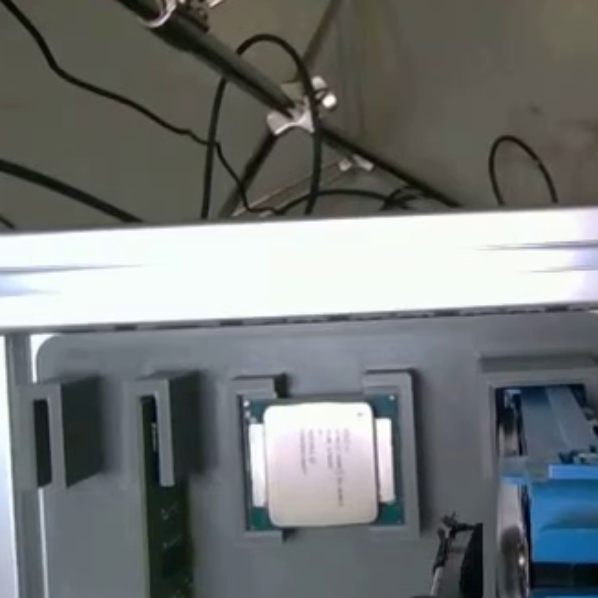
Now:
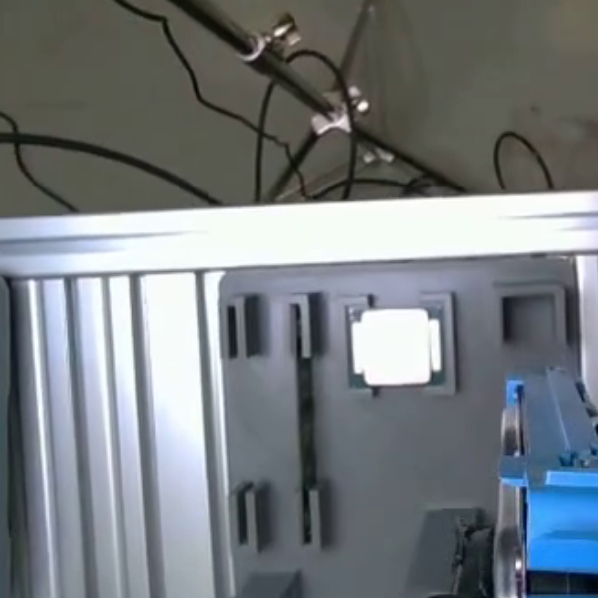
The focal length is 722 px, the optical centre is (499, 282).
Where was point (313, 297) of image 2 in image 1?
[183, 382]
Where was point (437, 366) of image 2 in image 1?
[389, 495]
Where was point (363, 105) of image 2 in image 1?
[329, 99]
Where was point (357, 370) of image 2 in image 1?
[258, 501]
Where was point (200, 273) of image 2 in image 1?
[18, 336]
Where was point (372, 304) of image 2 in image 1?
[283, 392]
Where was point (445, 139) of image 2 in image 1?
[433, 145]
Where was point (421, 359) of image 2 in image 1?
[363, 482]
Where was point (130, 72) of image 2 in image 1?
[75, 68]
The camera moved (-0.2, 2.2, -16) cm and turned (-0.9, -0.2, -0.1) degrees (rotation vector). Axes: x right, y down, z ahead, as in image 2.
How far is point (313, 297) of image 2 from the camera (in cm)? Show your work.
Same point in image 1: (183, 382)
Lens distortion: small
Corrected for the turn = (183, 382) rotated by (0.9, 0.2, 0.1) degrees = (186, 370)
Disparity in x = 186 − 313 = -127 px
Pixels from centre = 186 − 499 = -313 px
Depth = (focal length × move right − pixels from centre × move ahead) / disparity = (722 × (-0.2) − (-313) × (-16)) / (-127) = (-144.4 − 5008) / (-127) = -5152.4 / (-127) = 40.6 cm
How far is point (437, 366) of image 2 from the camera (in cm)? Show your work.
Same point in image 1: (389, 495)
Lens distortion: small
Corrected for the turn = (389, 495) rotated by (0.9, 0.2, 0.1) degrees = (392, 482)
Disparity in y = 482 − 366 = 116 px
Pixels from centre = 482 − 282 = 200 px
Depth = (focal length × move down − pixels from centre × move ahead) / disparity = (722 × 2.2 − 200 × (-16)) / 116 = (1588.4 − (-3200)) / 116 = 4788.4 / 116 = 41.3 cm
